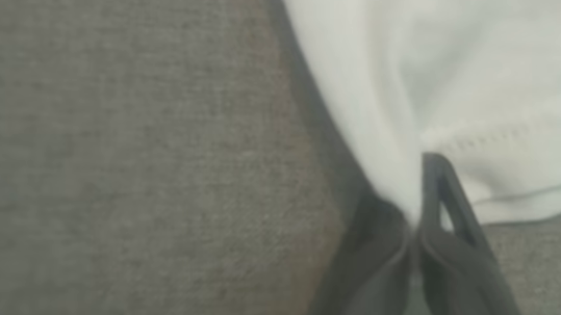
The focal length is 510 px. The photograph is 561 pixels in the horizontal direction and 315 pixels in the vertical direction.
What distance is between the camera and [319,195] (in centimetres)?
9.8

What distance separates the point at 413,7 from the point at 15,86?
69mm

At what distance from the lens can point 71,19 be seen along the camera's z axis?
0.099 meters

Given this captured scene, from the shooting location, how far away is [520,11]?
0.318ft

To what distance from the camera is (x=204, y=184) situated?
97 millimetres

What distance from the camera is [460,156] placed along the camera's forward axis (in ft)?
0.324

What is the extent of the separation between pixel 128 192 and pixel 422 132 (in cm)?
5.3

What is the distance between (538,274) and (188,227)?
0.069 m

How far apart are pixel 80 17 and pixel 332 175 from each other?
0.052m

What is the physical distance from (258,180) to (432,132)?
35mm

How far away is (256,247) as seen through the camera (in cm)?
9.7

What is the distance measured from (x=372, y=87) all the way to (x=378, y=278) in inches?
1.48

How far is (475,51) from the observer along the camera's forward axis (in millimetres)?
99

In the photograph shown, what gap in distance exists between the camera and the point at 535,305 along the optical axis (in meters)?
0.097

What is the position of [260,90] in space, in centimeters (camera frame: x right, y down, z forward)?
(-0.3, -1.2, 9.9)

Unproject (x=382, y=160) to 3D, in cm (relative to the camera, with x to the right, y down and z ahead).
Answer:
(1.8, 0.1, 9.1)

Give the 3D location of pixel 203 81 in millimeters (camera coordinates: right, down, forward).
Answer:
(-13, -14, 99)

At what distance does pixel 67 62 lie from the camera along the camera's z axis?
98 mm
